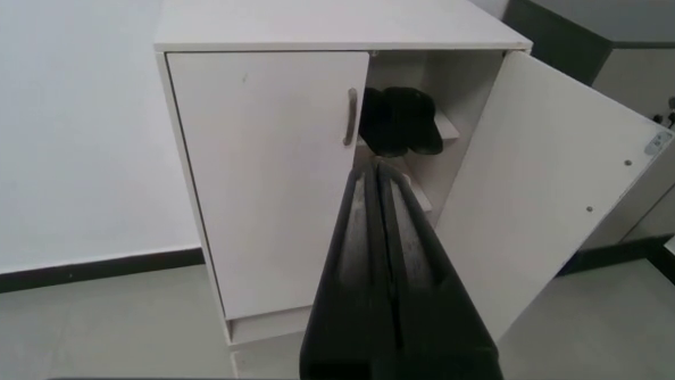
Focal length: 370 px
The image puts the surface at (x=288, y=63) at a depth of 42.7 cm.
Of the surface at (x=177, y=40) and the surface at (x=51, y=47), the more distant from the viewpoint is the surface at (x=51, y=47).
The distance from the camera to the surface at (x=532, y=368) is 93.8 cm.
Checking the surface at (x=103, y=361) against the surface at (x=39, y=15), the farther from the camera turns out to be the surface at (x=103, y=361).
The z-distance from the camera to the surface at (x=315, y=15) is 48.6 cm.
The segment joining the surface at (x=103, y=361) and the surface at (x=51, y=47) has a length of 67.2 cm.
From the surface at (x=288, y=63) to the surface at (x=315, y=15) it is 10.6 cm.
